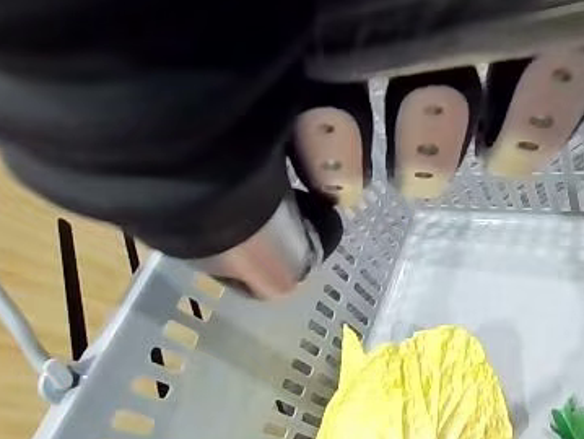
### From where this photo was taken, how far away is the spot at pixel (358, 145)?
9.3 centimetres.

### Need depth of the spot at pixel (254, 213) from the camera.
8.2 centimetres.

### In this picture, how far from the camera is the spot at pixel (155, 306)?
21.7 centimetres.

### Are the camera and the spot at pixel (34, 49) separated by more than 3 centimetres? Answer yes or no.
Yes.

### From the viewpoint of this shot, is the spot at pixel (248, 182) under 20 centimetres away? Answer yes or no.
Yes.

